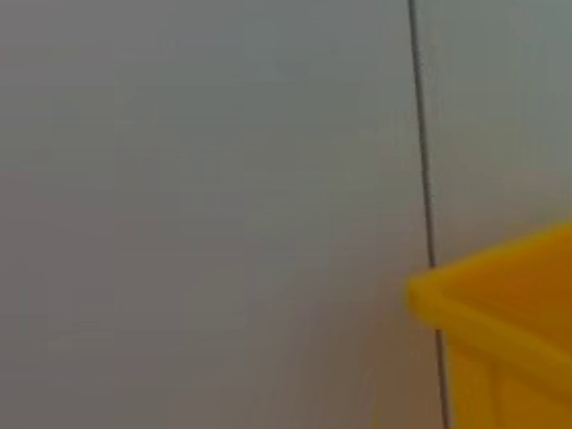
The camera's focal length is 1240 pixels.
The surface at (86,66) is how far from the camera? -> The depth is 33.5 cm.
Give the 3D distance separating the surface at (261,301) and the surface at (72,230). -> Estimated: 7.1 cm.
Between the surface at (275,11) and the surface at (237,25), how far is it? -> Approximately 1.4 cm.
What's the distance between the surface at (86,66) and the surface at (312,76)? -> About 7.5 cm apart.
How far off is the surface at (312,76) from whoever took this picture? -> The depth is 37.8 cm.
What's the depth of the surface at (261,301) in this frame? -> About 38.9 cm.
